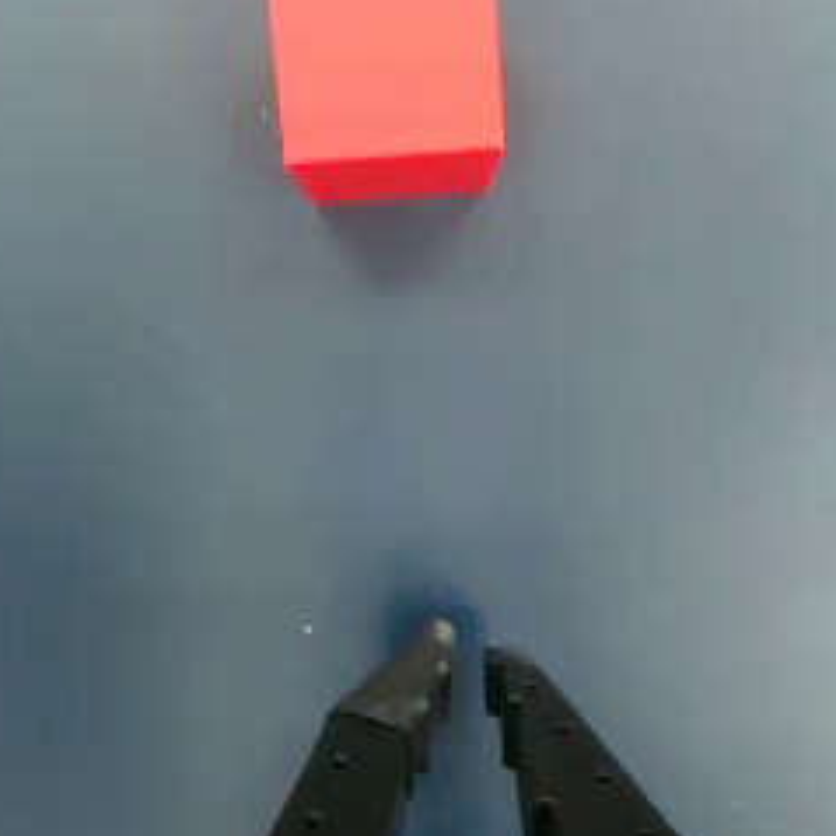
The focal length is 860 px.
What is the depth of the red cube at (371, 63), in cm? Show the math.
Real size ≈ 3.0 cm
Endpoints: (275, 71), (502, 54)
Apparent size = sqrt((502 - 275)^2 + (71 - 54)^2) = 228 px
Depth = focal length * real size / apparent size = 860 * 3.0 / 228 = 11.3 cm
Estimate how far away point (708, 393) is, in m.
0.156
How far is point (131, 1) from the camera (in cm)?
15.4
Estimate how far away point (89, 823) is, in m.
0.157
